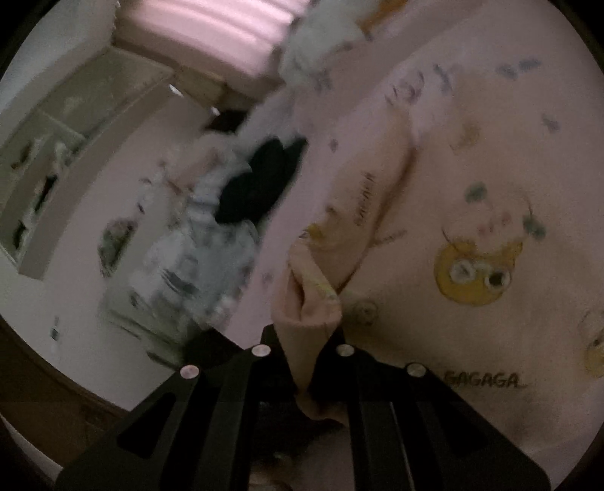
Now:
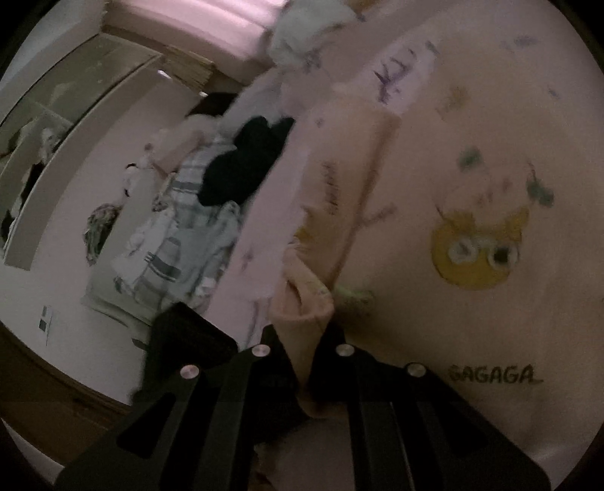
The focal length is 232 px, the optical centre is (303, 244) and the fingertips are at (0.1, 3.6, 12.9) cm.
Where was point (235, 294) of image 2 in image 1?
[254, 313]
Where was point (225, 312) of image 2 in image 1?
[245, 329]
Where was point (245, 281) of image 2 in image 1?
[264, 302]
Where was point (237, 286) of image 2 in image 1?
[256, 306]
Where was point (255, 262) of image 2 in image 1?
[274, 284]
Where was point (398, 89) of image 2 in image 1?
[408, 115]
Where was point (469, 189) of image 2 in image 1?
[473, 219]
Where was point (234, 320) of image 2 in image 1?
[253, 336]
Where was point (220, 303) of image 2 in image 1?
[240, 321]
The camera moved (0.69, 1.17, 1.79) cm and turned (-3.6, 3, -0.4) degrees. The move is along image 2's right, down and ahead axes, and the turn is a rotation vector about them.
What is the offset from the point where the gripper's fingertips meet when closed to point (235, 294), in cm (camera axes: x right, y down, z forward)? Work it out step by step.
In image 1: (254, 313)
Lens distortion: small
Corrected for the turn = (254, 313) rotated by (3.6, -3, 0.4) degrees = (242, 298)
Disparity in x = 242 − 235 = 7 px, too small to triangulate
Depth ≈ 32.0 cm
Right of the camera ≈ -9.9 cm
Down from the camera ≈ 7.2 cm
From the fingertips = (right, down, depth) − fingertips = (-9.9, 7.2, 32.0) − (0.1, 3.6, 12.9) = (-10.0, 3.6, 19.1) cm
Is that point where the fingertips would close? no
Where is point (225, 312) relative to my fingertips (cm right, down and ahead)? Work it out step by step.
In image 1: (245, 329)
Lens distortion: small
Corrected for the turn = (245, 329) rotated by (3.6, -3, 0.4) degrees = (233, 313)
Disparity in x = 233 − 225 = 8 px, too small to triangulate
Depth ≈ 31.9 cm
Right of the camera ≈ -11.6 cm
Down from the camera ≈ 10.0 cm
From the fingertips = (right, down, depth) − fingertips = (-11.6, 10.0, 31.9) − (0.1, 3.6, 12.9) = (-11.7, 6.4, 19.0) cm
Is that point where the fingertips would close? no
